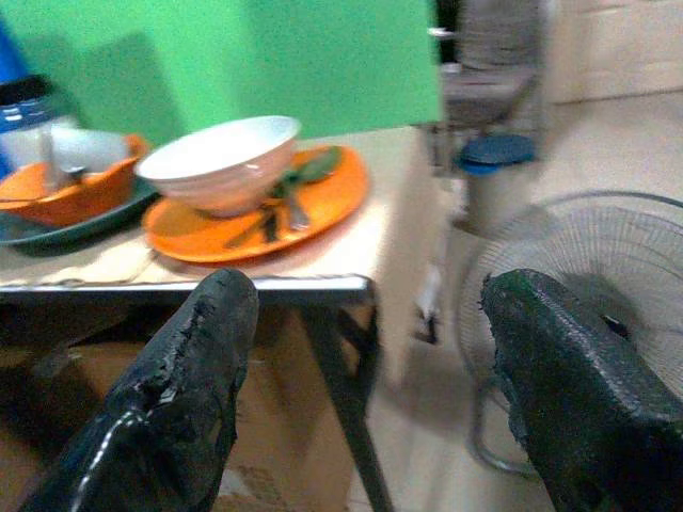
> how about point (18, 173), is it farther than 10 inches from the camera
True or false?
true
> Let me know the depth of point (93, 260). Use inches.
17.3 inches
> Can you tell how far point (134, 175) is from the camera, in inches?
20.3 inches
> Find the depth of point (162, 214). Use inches.
18.2 inches
> the depth at point (535, 364), in inches?
3.0 inches
> how far is point (10, 212) from point (93, 260) in real life
Use inches.
5.0 inches
> Depth to point (10, 158), please. Use inches.
26.5 inches
> does point (10, 212) exceed 9 inches in distance from the camera
True or false?
true
